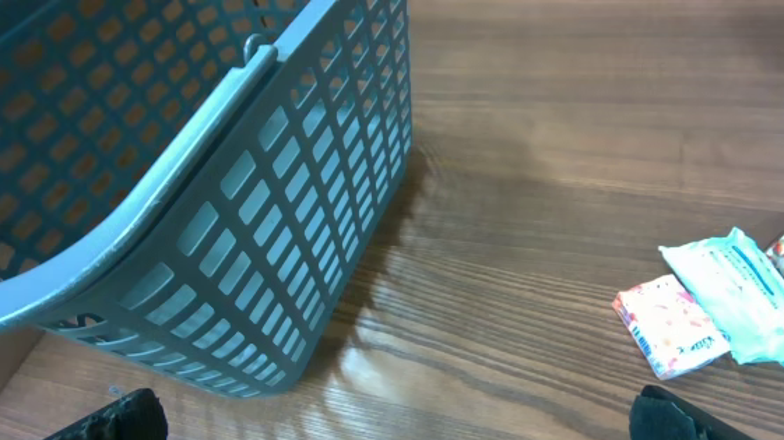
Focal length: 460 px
Question: Which side would I find the basket at <137, 238> on relative to my fingers, left or right?
Answer: To center on the basket at <137, 238>, the arm must translate left.

Question: How far does the TCP still need to travel forward to reach the level of the basket at <137, 238>? Roughly is fine.
Answer: Along where the gripper points, the separation between its tips and the basket at <137, 238> is 8 cm.

